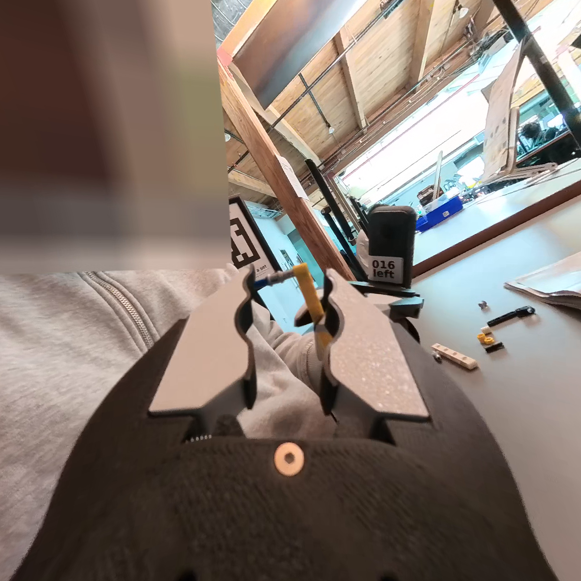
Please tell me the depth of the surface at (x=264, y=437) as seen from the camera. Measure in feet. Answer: 0.6
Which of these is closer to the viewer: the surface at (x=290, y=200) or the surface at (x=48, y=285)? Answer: surface at (x=48, y=285)
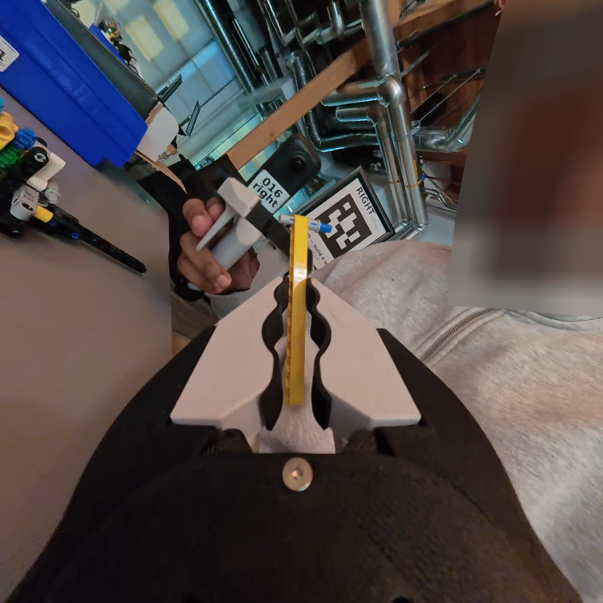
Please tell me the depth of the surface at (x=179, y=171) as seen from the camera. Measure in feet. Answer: 6.9
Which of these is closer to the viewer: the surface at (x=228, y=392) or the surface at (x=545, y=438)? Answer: surface at (x=228, y=392)
